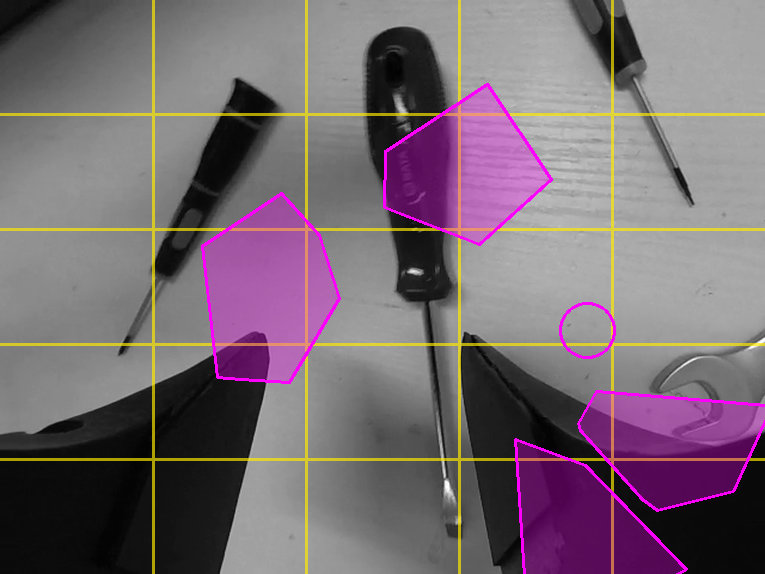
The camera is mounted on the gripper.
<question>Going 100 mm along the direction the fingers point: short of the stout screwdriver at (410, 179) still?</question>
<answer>No</answer>
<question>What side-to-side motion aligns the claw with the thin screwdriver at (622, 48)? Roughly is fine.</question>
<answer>From here, 88 mm right.</answer>
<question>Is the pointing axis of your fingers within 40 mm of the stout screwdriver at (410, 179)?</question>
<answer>Yes</answer>
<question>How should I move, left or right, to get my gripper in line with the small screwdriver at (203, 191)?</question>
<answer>Going by the photo, left.</answer>
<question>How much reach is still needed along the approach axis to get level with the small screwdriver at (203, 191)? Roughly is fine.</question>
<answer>Approx. 82 mm.</answer>
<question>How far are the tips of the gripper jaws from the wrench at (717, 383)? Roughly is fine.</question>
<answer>Approximately 125 mm.</answer>
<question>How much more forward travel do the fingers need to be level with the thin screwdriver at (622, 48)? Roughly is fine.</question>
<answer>85 mm more.</answer>
